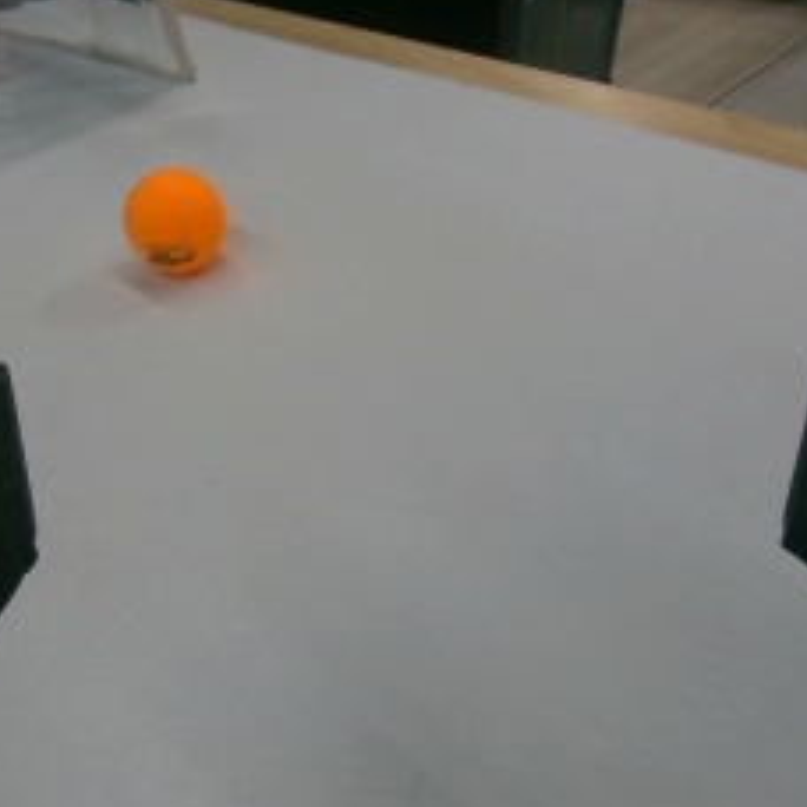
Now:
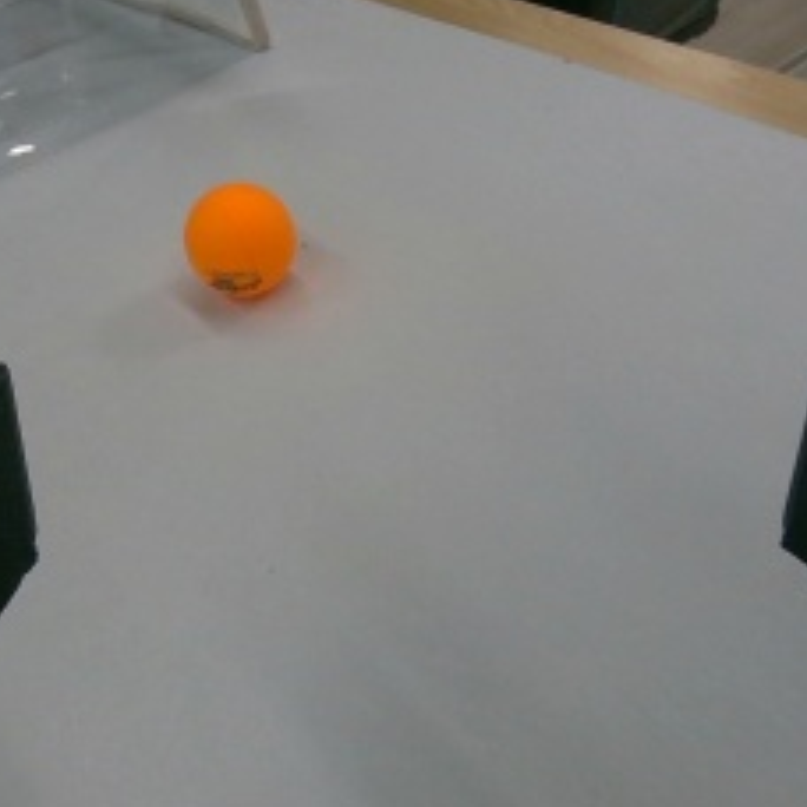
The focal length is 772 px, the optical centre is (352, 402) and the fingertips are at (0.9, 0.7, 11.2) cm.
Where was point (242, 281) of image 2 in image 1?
[178, 253]
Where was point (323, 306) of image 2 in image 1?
[258, 282]
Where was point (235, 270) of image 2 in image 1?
[171, 243]
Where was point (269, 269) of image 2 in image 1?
[203, 244]
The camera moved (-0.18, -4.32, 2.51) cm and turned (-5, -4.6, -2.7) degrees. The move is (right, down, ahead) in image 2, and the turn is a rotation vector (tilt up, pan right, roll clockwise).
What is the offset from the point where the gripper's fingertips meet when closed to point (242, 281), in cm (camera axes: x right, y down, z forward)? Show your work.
Match in image 1: (178, 253)
Lens distortion: small
Corrected for the turn = (178, 253) rotated by (5, 4.6, 2.7) degrees = (248, 178)
Parallax in y = 178 - 281 = -103 px
Pixels from centre = 178 - 402 = -224 px
Depth = (focal length · move down - pixels from centre · move ahead) / parallax = (772 · (-4.32) - (-224) · 2.51) / (-103) = (-3335.04 - (-562.24)) / (-103) = -2772.8 / (-103) = 26.9 cm
Right of the camera = (x - centre x) · depth / focal length = (242 - 352) · 26.9 / 772 = -3.8 cm
Down from the camera = (y - centre y) · depth / focal length = (281 - 402) · 26.9 / 772 = -4.2 cm
Offset = (right, down, depth) - fingertips = (-3.8, -4.2, 26.9) - (0.9, 0.7, 11.2) = (-4.7, -4.9, 15.7) cm
Between the fingers? no
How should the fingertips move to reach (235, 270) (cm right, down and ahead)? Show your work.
Match in image 1: (171, 243)
Lens distortion: small
Corrected for the turn = (171, 243) rotated by (5, 4.6, 2.7) degrees = (241, 167)
Parallax in y = 167 - 270 = -103 px
Pixels from centre = 167 - 402 = -235 px
Depth = (focal length · move down - pixels from centre · move ahead) / parallax = (772 · (-4.32) - (-235) · 2.51) / (-103) = (-3335.04 - (-589.85)) / (-103) = -2745.19 / (-103) = 26.7 cm
Right of the camera = (x - centre x) · depth / focal length = (235 - 352) · 26.7 / 772 = -4.0 cm
Down from the camera = (y - centre y) · depth / focal length = (270 - 402) · 26.7 / 772 = -4.6 cm
Offset = (right, down, depth) - fingertips = (-4.0, -4.6, 26.7) - (0.9, 0.7, 11.2) = (-4.9, -5.3, 15.5) cm
Between the fingers? no
